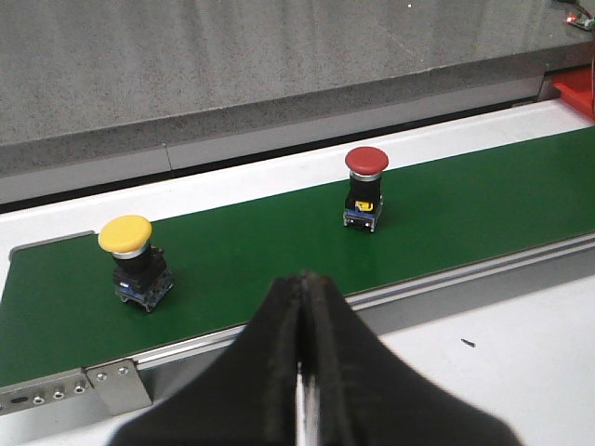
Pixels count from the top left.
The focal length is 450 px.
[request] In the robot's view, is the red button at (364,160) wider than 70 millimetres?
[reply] No
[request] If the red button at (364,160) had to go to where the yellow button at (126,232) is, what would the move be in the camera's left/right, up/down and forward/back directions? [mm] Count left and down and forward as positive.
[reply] 185, 59, -58
